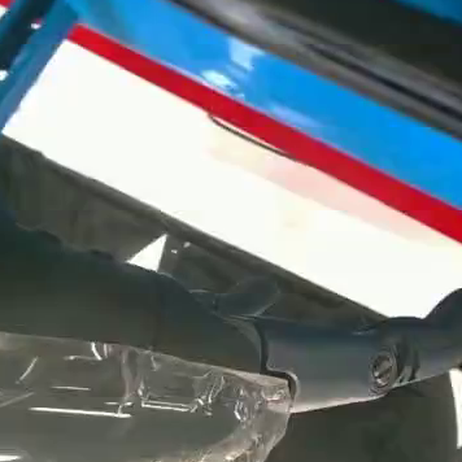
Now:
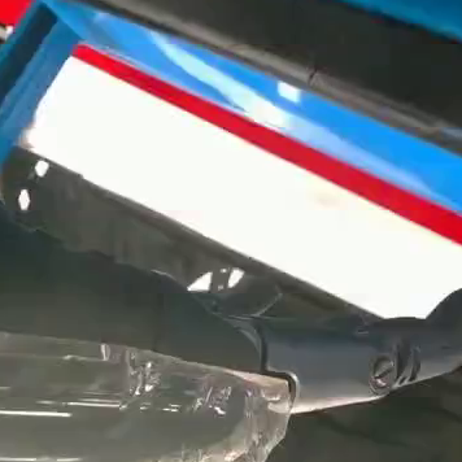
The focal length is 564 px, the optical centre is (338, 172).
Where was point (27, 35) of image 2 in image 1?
[22, 15]
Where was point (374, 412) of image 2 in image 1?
hidden
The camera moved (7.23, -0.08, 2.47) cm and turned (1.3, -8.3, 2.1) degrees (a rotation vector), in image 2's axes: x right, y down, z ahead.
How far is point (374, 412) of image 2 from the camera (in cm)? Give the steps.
Match in image 1: hidden, so can't triangulate
Estimated depth ≈ 74.3 cm
